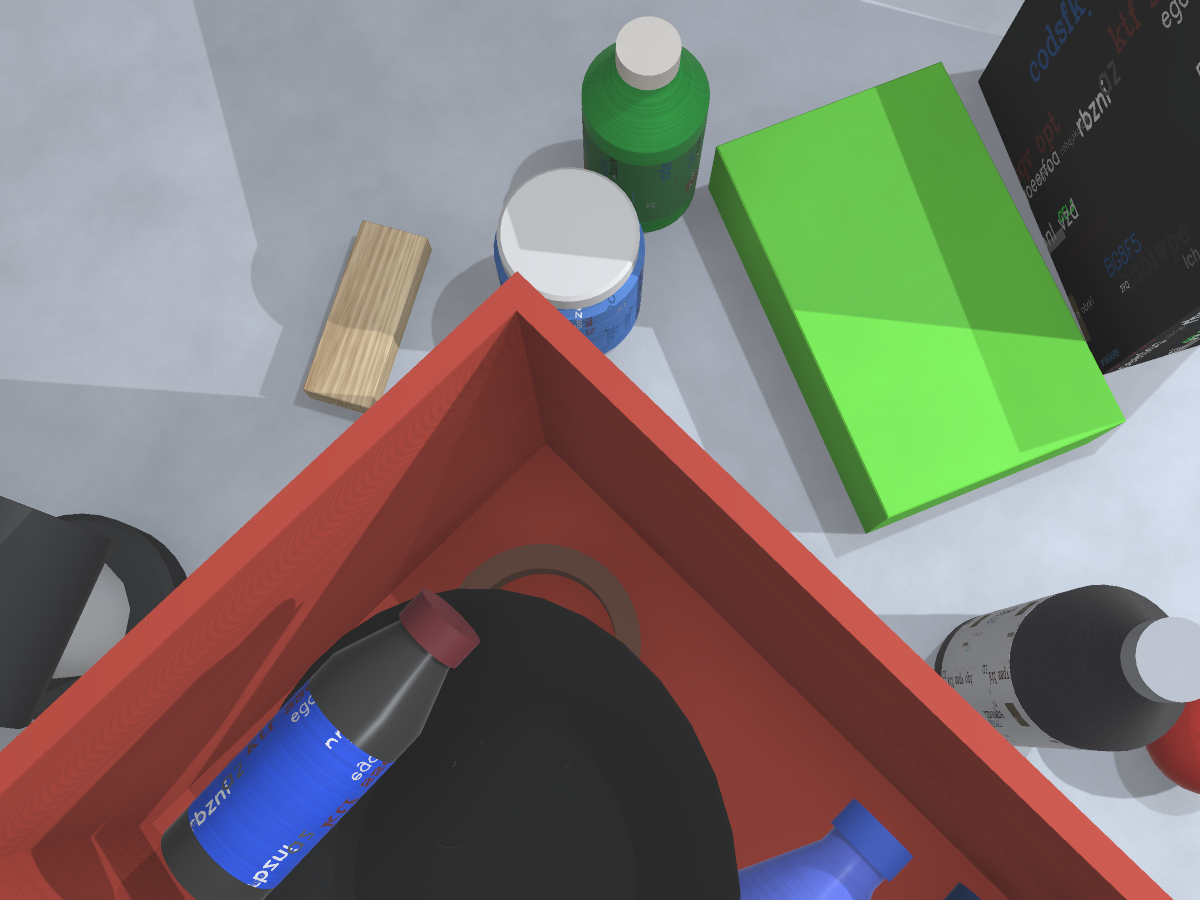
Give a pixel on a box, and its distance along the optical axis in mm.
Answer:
[908, 297], 619 mm

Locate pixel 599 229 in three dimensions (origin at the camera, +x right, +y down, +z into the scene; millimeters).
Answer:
(0, -106, 582)

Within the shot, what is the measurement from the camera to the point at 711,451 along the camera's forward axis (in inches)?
25.83

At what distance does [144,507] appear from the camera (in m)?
0.651

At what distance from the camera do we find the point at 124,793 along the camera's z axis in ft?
1.733

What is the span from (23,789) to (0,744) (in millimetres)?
233

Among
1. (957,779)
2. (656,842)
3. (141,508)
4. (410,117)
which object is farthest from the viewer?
(410,117)

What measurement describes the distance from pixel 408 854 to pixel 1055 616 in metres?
0.277

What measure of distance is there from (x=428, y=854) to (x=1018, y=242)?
0.416 meters

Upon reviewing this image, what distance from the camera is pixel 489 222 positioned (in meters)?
0.686

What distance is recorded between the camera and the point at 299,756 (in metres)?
0.441

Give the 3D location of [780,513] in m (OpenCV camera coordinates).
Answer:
(0.097, 0.034, 0.649)

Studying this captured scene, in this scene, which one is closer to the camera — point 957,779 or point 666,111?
point 957,779

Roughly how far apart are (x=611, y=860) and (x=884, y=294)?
0.320 m

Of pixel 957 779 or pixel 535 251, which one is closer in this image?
pixel 957 779

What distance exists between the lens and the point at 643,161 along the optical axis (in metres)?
0.597

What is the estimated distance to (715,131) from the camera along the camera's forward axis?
697mm

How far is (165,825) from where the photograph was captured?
61.2 cm
